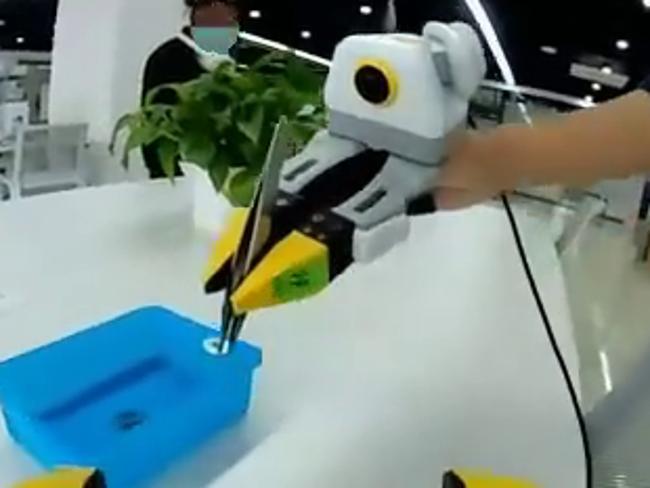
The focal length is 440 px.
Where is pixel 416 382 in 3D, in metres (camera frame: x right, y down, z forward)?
(0.089, 0.129, 0.401)

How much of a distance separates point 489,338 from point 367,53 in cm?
40.7

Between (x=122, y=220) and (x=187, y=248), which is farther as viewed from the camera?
(x=122, y=220)

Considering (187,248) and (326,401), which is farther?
(187,248)

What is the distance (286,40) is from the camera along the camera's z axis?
506.4cm

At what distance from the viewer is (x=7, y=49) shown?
4.384 metres

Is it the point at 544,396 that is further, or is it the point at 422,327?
the point at 422,327

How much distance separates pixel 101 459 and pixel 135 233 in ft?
2.017

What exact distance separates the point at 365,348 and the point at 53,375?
303mm

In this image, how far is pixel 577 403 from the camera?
0.383 metres

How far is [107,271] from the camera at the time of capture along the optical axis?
550mm

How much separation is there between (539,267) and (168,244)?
77.2cm

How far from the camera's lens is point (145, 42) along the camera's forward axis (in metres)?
2.975

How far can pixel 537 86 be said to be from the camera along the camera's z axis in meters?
5.120

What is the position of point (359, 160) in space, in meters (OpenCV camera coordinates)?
(0.021, -0.051, 0.266)

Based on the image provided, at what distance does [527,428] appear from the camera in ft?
1.117

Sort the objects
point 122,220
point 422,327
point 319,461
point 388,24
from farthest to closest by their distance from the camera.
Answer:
point 388,24, point 122,220, point 422,327, point 319,461

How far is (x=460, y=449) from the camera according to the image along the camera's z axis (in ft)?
1.009

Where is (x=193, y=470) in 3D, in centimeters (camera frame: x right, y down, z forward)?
(-8.2, 14.6, 25.0)

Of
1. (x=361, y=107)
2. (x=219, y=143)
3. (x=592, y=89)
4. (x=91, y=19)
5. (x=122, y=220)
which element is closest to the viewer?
(x=361, y=107)

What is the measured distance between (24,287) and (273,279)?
432 millimetres

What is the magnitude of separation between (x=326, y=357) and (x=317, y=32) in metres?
5.290

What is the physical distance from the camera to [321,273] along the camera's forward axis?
20.8 cm
